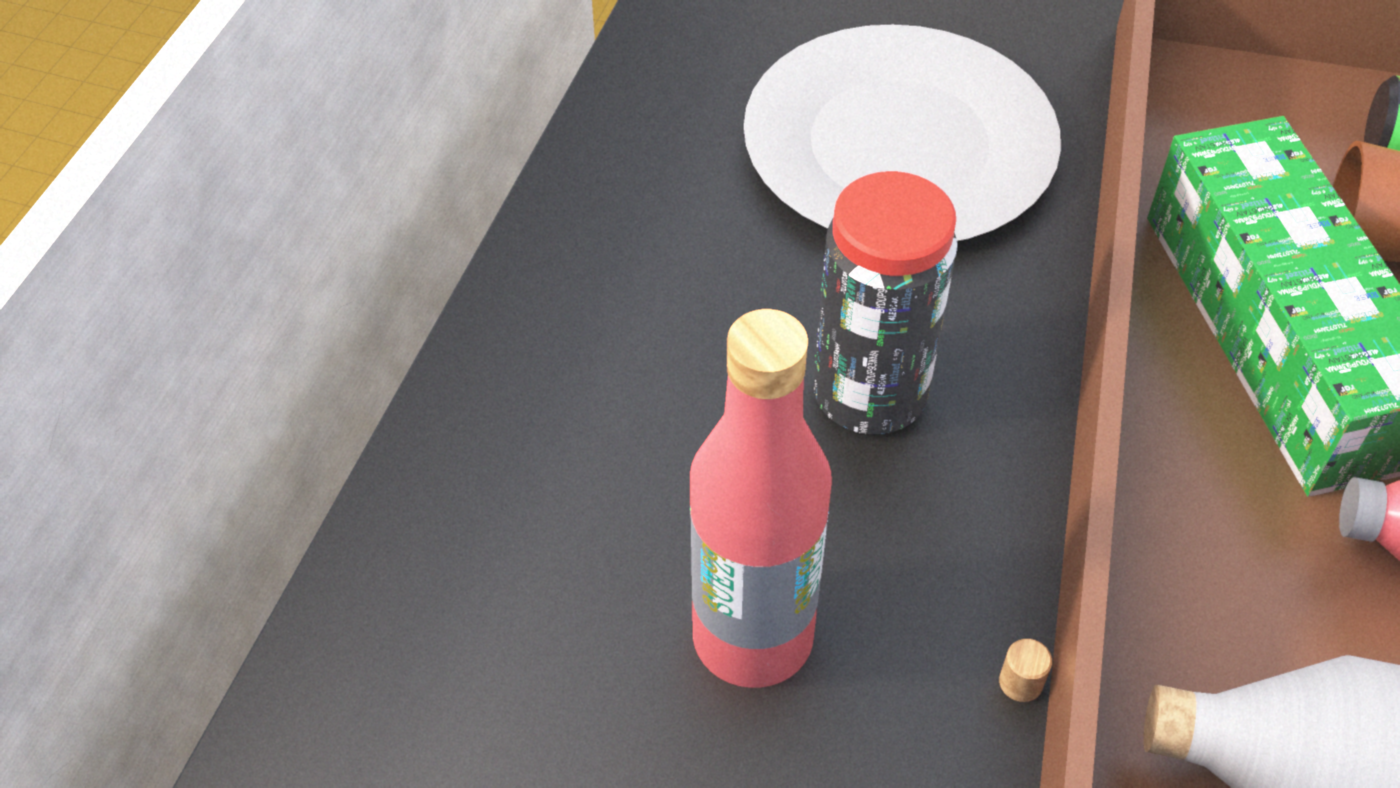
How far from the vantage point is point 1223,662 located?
29.36 inches

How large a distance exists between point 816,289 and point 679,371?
100mm

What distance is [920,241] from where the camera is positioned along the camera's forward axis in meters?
0.721

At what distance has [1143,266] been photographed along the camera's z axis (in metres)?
0.900

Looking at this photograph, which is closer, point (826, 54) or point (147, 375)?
point (147, 375)

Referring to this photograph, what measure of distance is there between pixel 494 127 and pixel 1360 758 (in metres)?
0.731

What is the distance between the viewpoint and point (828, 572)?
2.560 feet

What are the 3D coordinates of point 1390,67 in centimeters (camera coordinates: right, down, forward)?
(44.9, -21.2, 99.7)

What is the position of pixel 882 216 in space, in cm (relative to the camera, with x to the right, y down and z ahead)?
(8.7, -8.5, 73.0)

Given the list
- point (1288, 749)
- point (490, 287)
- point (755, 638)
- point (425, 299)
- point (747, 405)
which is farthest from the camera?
point (425, 299)

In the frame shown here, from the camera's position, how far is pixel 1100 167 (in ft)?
3.126

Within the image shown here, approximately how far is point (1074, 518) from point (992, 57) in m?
0.361

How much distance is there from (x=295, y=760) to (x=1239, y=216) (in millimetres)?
562

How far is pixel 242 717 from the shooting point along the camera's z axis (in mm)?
734

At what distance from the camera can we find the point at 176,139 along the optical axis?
2.389ft

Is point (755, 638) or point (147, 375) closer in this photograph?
point (755, 638)

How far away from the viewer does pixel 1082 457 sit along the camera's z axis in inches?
30.73

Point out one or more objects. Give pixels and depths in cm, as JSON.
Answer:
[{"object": "bottle", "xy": [759, 512], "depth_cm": 62.4}, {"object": "box", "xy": [1288, 296], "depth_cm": 79.5}]
